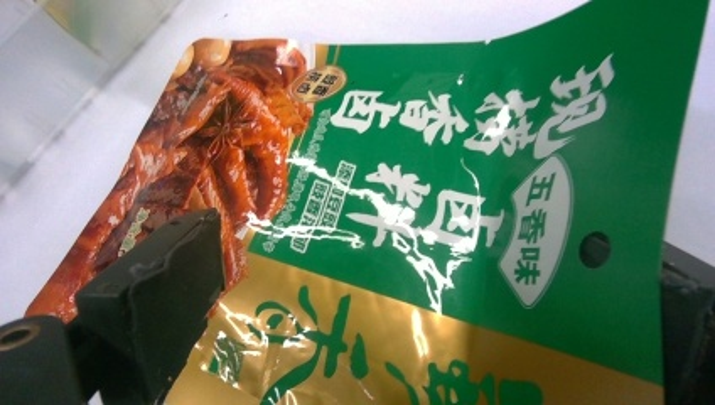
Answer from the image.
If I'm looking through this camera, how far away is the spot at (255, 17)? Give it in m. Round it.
It's about 0.21 m away.
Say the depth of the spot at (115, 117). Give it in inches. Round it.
I'd estimate 8 in.
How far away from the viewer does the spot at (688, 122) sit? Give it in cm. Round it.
Somewhere near 12 cm.
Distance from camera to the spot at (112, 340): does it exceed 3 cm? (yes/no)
Yes.
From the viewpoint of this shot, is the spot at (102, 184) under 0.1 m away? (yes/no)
No.
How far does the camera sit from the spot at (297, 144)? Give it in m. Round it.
The camera is 0.15 m from the spot at (297, 144).
